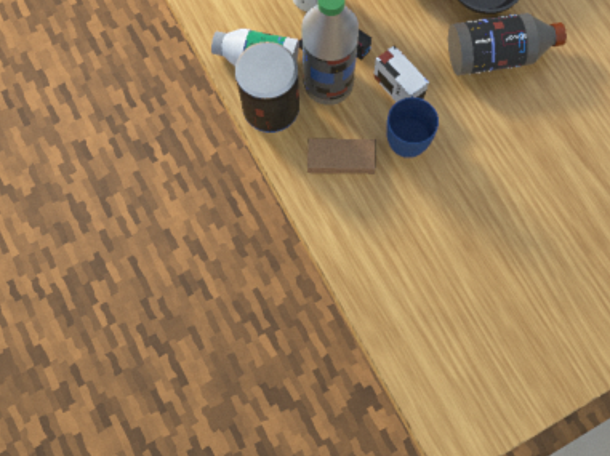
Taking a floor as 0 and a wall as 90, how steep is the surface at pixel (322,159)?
2°
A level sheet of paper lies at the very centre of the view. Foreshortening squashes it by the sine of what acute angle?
73°
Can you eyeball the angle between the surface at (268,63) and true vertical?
90°
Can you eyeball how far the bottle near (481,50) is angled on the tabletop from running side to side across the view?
10°
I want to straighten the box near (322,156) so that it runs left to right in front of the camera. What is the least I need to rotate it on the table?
1°
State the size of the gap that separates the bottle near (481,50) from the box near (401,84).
0.050 metres
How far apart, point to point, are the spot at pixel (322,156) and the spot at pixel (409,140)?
0.114 metres
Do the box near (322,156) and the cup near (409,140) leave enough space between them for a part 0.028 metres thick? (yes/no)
no
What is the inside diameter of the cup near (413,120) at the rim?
0.059 metres
